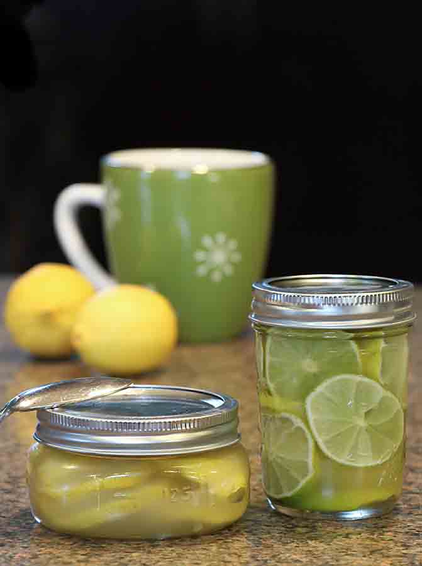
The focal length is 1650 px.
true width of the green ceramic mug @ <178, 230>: 10.3 cm
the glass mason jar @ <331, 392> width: 6.1 cm
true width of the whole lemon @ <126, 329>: 6.4 cm
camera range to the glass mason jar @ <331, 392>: 68.1 cm
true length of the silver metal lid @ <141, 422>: 8.1 cm
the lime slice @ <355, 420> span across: 4.2 cm
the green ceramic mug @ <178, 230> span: 14.5 cm
